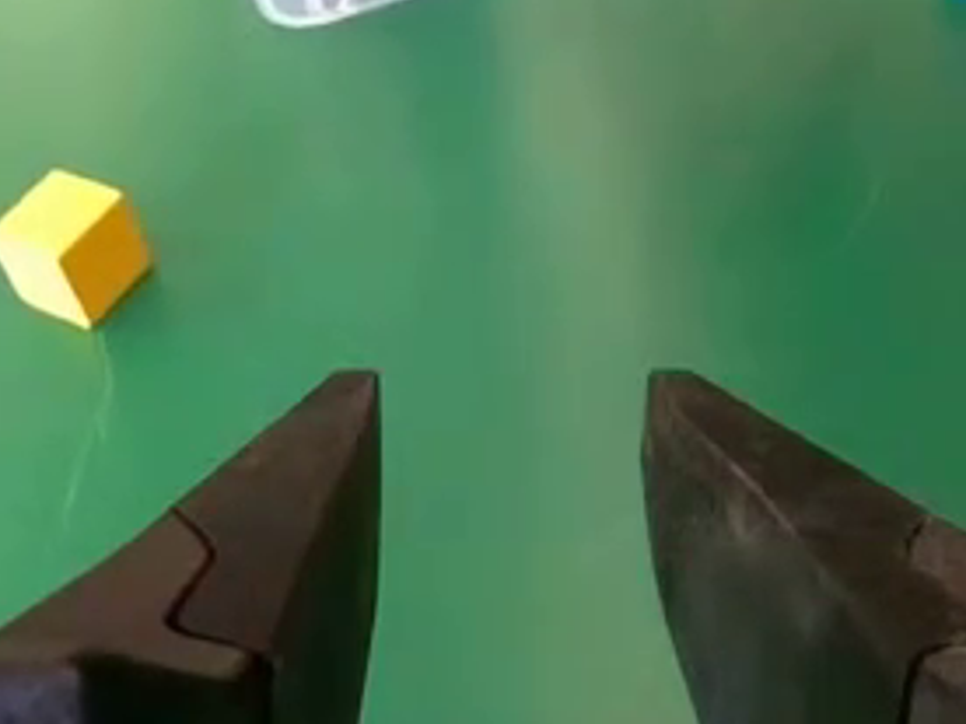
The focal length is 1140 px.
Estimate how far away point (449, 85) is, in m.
0.387
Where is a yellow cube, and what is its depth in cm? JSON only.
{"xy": [68, 243], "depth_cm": 31.8}
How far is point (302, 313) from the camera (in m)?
0.322
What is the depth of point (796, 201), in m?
0.322
